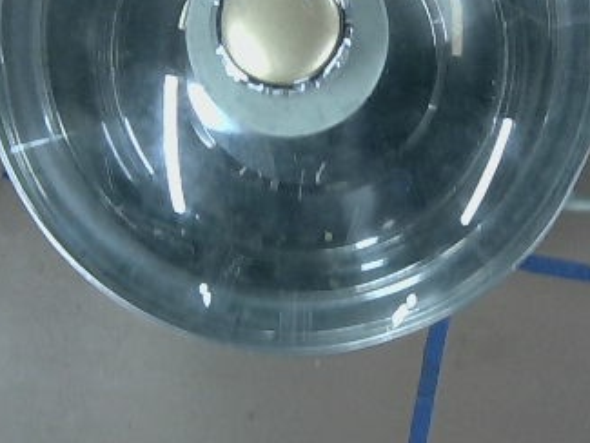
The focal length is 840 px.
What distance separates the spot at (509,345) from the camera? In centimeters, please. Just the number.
46.0

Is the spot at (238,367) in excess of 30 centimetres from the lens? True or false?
true

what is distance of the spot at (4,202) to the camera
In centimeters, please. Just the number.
47.5

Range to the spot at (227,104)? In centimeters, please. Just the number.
28.5

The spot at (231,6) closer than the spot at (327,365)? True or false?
true

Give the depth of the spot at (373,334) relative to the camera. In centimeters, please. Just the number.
32.7

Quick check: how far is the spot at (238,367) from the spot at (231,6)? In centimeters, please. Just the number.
25.8

